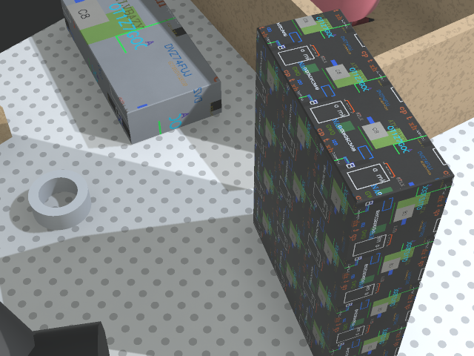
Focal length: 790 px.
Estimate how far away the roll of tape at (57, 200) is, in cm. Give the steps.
True size ≈ 4.7 cm
Endpoints: (32, 209), (88, 190)
Apparent size = √((88 - 32)² + (209 - 190)²) = 59 px
Distance from the camera = focal length · true size / apparent size = 790 · 4.7 / 59 = 62.9 cm
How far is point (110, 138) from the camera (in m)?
0.710
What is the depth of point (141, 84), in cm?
69.6
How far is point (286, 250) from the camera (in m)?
0.566
